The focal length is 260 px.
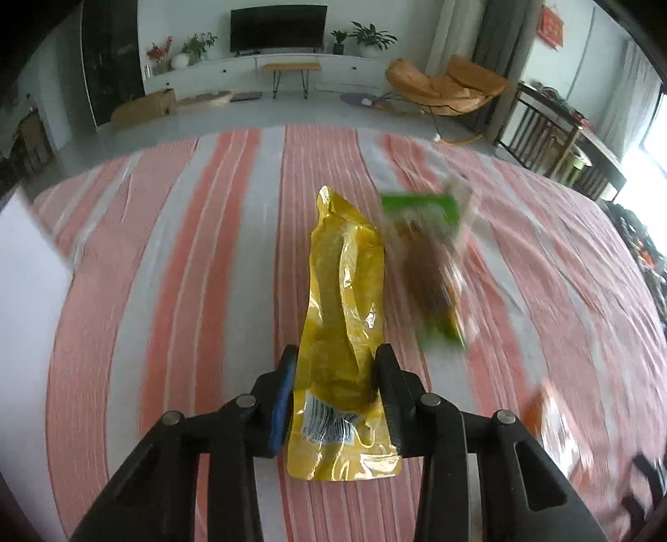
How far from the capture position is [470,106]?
1.186 metres

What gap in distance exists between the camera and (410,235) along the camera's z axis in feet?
0.552

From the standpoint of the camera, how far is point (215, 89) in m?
1.708

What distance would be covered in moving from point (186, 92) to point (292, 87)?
1.074 metres

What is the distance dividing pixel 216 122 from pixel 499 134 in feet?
7.755

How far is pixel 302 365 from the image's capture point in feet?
0.325

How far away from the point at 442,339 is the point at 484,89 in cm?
210.9

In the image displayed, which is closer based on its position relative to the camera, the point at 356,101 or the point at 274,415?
the point at 274,415

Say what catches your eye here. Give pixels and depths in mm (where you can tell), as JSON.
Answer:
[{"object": "blurred green-and-brown snack pack", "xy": [430, 267], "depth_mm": 155}, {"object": "white board", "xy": [25, 334]}, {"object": "yellow snack pouch", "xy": [342, 317], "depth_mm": 99}, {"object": "orange packet", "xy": [550, 417]}]

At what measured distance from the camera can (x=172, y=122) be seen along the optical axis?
5.006ft

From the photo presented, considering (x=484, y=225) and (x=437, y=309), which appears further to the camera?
(x=484, y=225)

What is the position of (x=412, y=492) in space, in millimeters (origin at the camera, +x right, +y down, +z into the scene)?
(41, 111, 101)

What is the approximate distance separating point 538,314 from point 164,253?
31.4 centimetres

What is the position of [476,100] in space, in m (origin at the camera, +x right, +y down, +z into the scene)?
(0.870, -1.160, 1.111)

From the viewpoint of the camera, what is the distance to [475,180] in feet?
0.886

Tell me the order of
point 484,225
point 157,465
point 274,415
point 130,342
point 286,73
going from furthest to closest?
point 286,73 → point 484,225 → point 130,342 → point 274,415 → point 157,465

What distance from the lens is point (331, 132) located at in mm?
286

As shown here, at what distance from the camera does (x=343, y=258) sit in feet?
0.369
